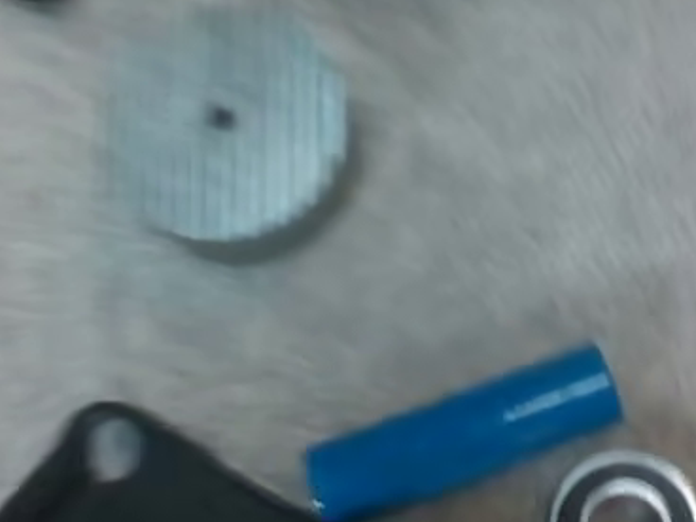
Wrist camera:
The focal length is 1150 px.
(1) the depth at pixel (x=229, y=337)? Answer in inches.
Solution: 9.6 inches.
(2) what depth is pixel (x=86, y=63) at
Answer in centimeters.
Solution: 26.0 centimeters.
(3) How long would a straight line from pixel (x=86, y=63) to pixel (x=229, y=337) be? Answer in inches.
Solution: 2.7 inches.
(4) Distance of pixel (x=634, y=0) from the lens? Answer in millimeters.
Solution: 247 millimeters.
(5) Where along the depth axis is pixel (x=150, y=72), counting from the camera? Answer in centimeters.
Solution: 23.3 centimeters.
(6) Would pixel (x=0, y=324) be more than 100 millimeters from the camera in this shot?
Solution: Yes.
